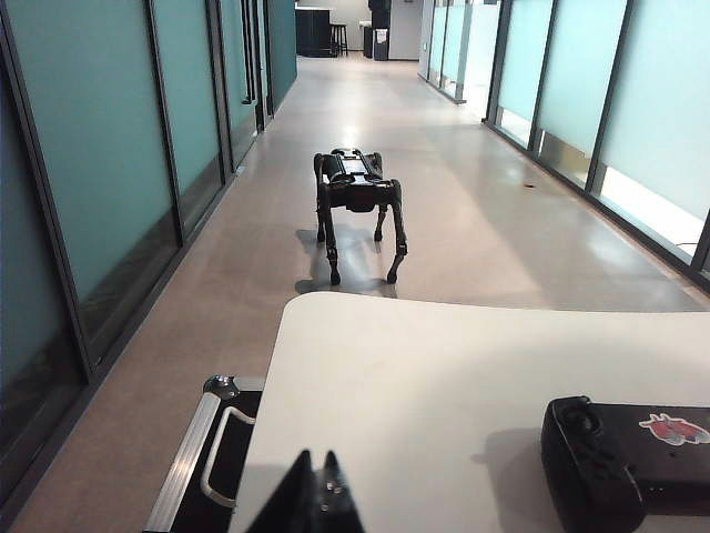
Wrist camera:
Taken left-right from the claw, the reddish sticker is located 24.7cm to the right.
The approach-axis offset between the TCP and the reddish sticker is 21.5cm.
